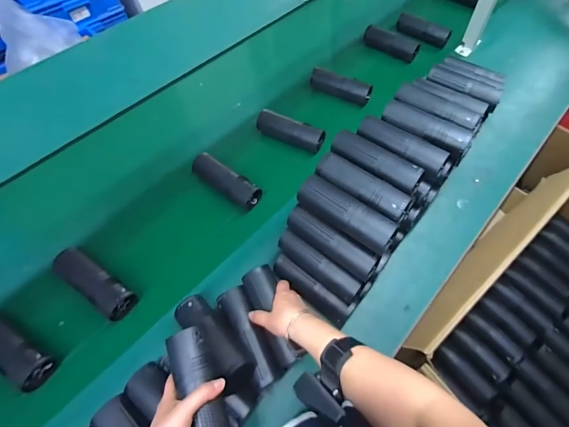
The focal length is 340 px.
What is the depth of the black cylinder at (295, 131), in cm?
81.1
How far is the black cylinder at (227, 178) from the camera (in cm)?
74.4
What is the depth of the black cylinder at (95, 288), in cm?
61.4
